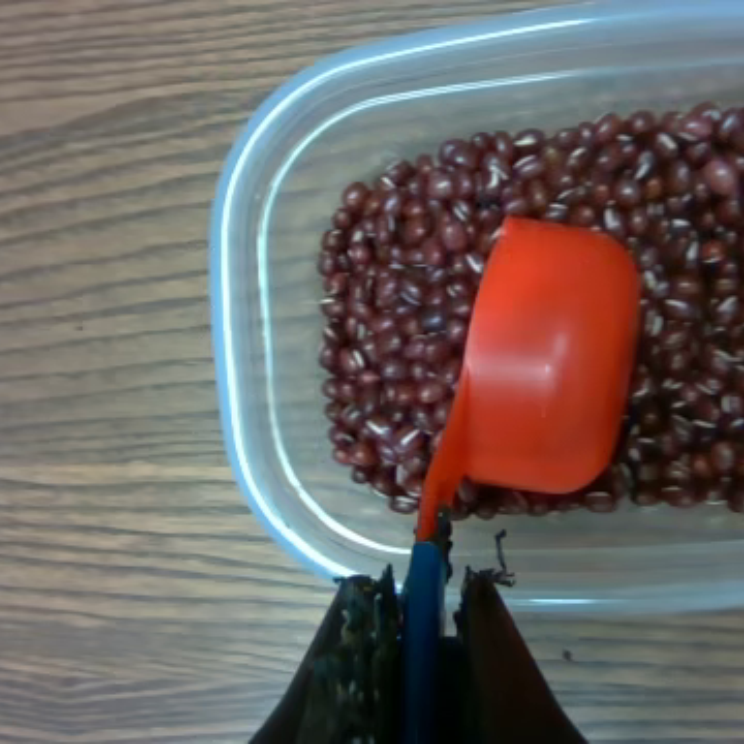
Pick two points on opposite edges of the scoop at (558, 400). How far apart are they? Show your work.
Actual size ≈ 3.5 cm
Edge pixels: (462, 373), (621, 418)
Size in the image = √((621 − 462)² + (418 − 373)²) = 165 px
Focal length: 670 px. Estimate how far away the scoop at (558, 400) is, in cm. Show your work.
Distance = focal length × actual size / size in the image = 670 × 3.5 / 165 = 14.2 cm
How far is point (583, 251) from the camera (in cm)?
13.9
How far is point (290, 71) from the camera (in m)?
0.210
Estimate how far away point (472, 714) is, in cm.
6.0
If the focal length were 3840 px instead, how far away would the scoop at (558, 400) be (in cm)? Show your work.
Distance = focal length × actual size / size in the image = 3840 × 3.5 / 165 = 81.5 cm
